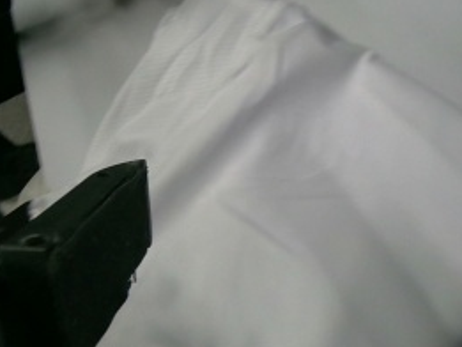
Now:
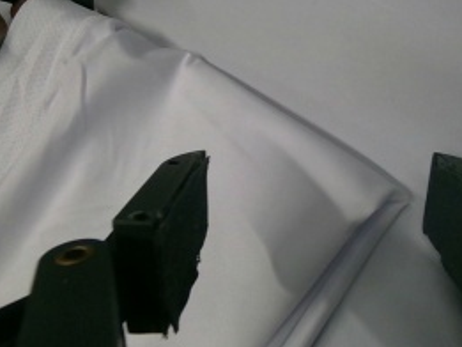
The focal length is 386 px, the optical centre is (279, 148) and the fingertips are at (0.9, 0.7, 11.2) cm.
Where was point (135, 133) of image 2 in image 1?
[315, 114]
